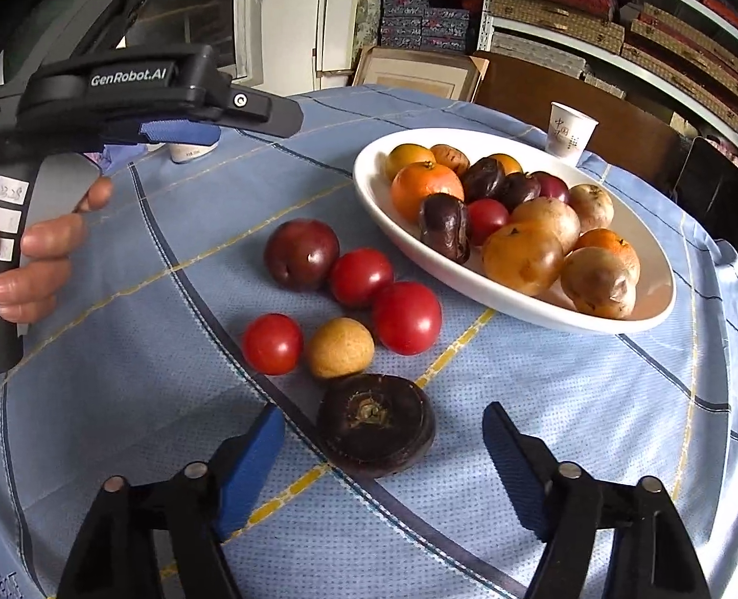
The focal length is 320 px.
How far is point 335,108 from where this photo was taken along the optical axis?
1.465ft

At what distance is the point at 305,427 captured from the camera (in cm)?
11.8

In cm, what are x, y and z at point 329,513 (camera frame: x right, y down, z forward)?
(-1.6, 7.7, 9.5)

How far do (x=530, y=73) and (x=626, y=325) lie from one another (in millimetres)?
1290

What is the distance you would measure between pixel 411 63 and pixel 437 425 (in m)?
1.52

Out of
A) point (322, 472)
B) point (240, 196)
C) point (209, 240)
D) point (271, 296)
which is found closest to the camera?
point (322, 472)

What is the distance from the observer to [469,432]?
11.8 cm

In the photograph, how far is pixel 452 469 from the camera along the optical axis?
10.7 centimetres

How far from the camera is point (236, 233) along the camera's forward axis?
0.682 feet

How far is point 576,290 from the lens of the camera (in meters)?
0.12

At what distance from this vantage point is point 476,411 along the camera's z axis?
4.91 inches

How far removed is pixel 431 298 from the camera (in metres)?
0.14

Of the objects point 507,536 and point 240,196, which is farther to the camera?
point 240,196

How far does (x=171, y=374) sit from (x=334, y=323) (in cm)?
8.7

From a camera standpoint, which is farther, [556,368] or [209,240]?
[209,240]

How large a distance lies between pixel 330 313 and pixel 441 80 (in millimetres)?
1360

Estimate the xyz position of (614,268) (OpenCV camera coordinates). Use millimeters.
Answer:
(114, -17, 114)

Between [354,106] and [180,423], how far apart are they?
51.2 cm

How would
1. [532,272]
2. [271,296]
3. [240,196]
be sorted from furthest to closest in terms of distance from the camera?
[240,196] > [271,296] > [532,272]

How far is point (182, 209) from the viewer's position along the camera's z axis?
0.24 meters

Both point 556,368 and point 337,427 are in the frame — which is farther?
point 556,368

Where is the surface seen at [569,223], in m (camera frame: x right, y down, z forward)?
(0.115, -0.046, 0.152)

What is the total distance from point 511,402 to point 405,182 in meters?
0.14
